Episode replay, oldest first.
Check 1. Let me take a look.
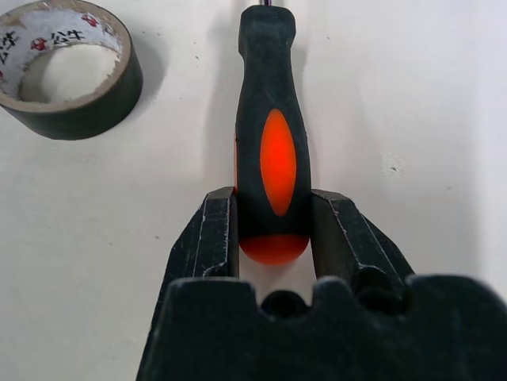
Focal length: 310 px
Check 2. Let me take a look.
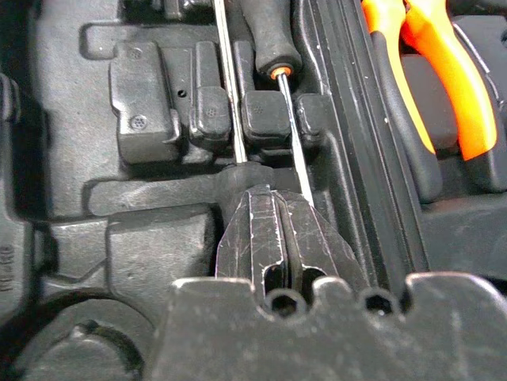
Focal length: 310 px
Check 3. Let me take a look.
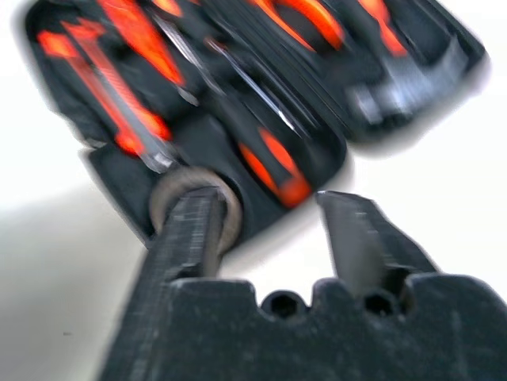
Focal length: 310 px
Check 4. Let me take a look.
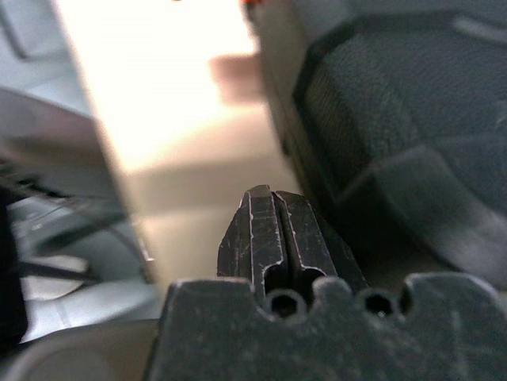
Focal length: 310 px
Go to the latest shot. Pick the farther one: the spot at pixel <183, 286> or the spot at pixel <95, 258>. Comparing the spot at pixel <183, 286> with the spot at pixel <95, 258>, the object at greater depth is the spot at pixel <95, 258>.
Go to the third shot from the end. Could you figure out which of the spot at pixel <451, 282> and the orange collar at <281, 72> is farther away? Comparing the orange collar at <281, 72> and the spot at pixel <451, 282>, the more distant object is the orange collar at <281, 72>.
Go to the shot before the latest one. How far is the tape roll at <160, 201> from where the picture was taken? The camera is separated from the tape roll at <160, 201> by 8 inches.
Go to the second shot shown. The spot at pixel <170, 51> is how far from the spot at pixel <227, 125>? Between the spot at pixel <227, 125> and the spot at pixel <170, 51>, the distance is 2 inches.
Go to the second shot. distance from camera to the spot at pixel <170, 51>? From where the picture was taken, the spot at pixel <170, 51> is about 5 inches away.
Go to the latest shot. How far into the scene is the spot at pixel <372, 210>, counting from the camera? The distance from the camera to the spot at pixel <372, 210> is 3 inches.
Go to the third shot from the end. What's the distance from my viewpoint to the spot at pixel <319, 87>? The spot at pixel <319, 87> lies at roughly 5 inches from the camera.
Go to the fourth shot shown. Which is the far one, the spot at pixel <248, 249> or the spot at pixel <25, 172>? Between the spot at pixel <248, 249> and the spot at pixel <25, 172>, the one lying at greater depth is the spot at pixel <25, 172>.
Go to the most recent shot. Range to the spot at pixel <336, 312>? The spot at pixel <336, 312> lies at roughly 2 inches from the camera.
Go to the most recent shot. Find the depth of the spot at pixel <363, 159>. The camera is separated from the spot at pixel <363, 159> by 3 inches.
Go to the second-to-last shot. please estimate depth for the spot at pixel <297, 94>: The depth at the spot at pixel <297, 94> is 9 inches.
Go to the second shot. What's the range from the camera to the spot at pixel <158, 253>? In camera coordinates, the spot at pixel <158, 253> has a depth of 4 inches.
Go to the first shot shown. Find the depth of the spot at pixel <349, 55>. The spot at pixel <349, 55> appears at a camera distance of 6 inches.
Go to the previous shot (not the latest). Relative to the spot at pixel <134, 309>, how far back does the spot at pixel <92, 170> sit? Compared with the spot at pixel <134, 309>, the spot at pixel <92, 170> is farther from the lens by 5 inches.
